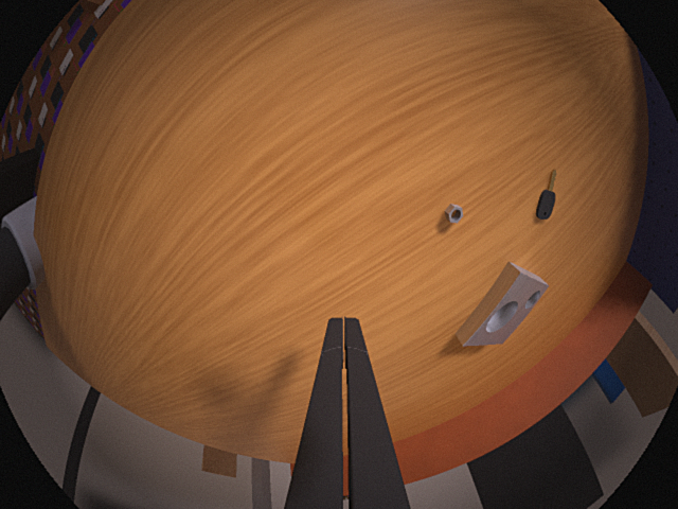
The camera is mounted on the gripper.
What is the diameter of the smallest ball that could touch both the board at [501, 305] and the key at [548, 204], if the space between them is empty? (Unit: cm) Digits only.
4.5
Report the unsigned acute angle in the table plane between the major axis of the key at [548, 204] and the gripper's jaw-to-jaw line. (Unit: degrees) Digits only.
90
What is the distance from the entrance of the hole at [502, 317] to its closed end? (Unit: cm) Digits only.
1.1
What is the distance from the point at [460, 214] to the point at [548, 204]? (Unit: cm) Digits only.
10.1
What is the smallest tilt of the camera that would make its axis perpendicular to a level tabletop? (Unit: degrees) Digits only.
32
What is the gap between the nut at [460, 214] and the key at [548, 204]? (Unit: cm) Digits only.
8.5
